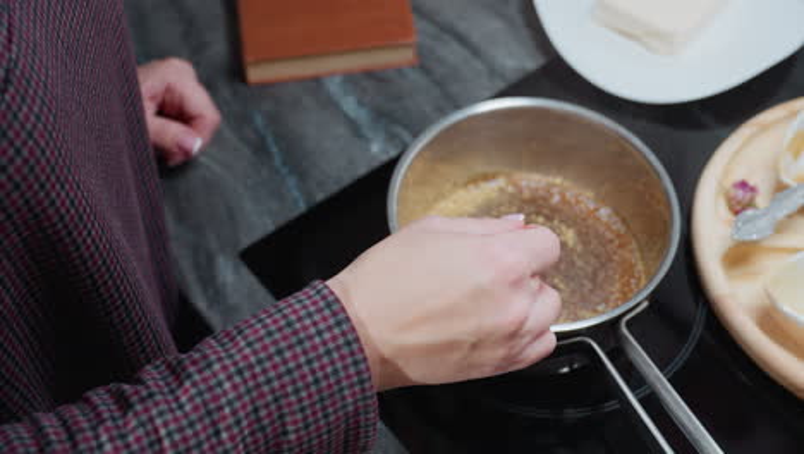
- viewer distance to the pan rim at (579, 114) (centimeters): 67
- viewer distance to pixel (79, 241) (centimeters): 48
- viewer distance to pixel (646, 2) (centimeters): 75
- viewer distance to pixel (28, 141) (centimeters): 45
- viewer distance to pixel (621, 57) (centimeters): 75
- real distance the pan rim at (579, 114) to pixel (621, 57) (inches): 4
